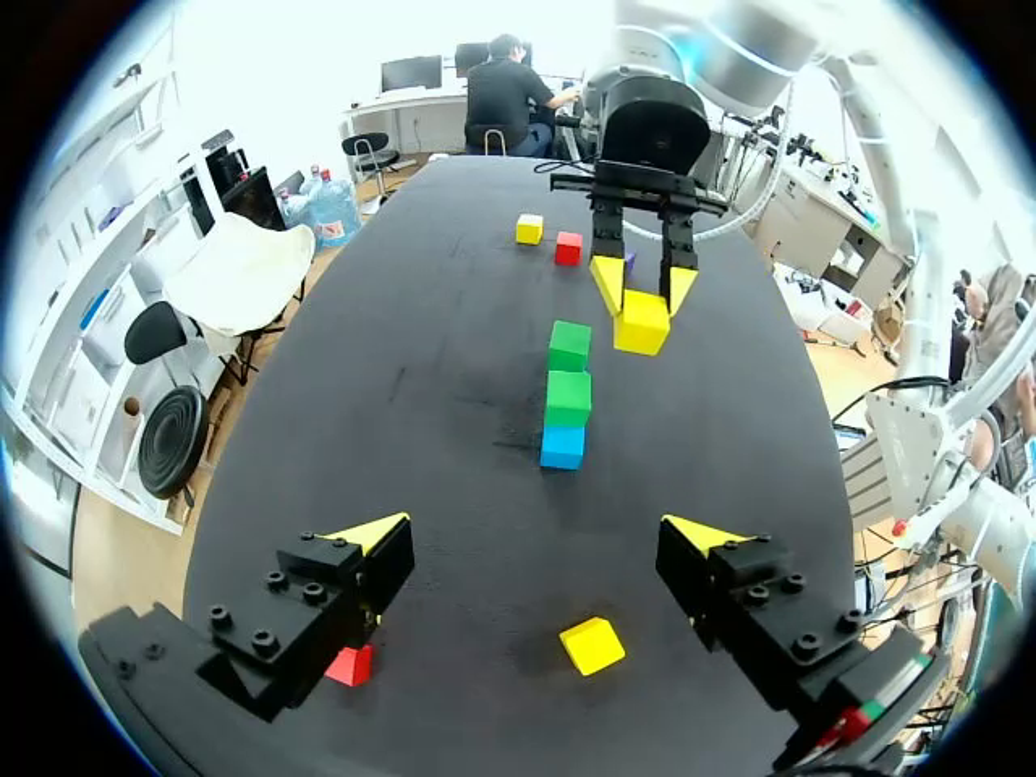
Q: Trimming the image from the top edge downward, which of the solid red cube @ (570, 243) or the green cube @ (570, 403) stays visible longer? Format: JSON
A: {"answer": "the green cube"}
Q: Assuming they are the same real size, which would fill more of this camera's frame, the solid red cube @ (570, 243) or the yellow cube @ (591, 643)? Format: JSON
A: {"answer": "the yellow cube"}
